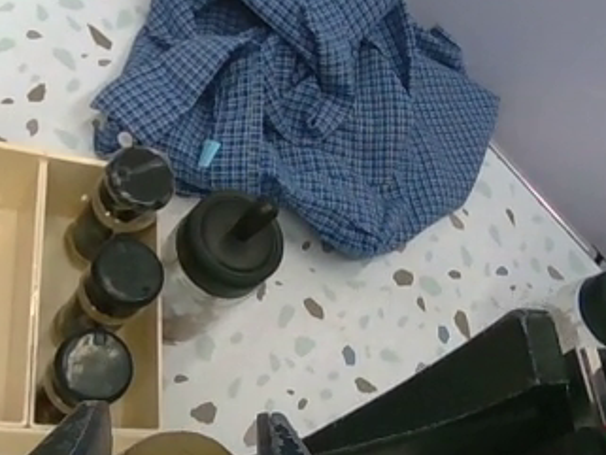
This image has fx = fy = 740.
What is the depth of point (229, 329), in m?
0.54
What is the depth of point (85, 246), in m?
0.48
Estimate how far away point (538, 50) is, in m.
0.70
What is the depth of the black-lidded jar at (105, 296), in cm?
39.9
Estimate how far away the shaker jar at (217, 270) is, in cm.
43.4
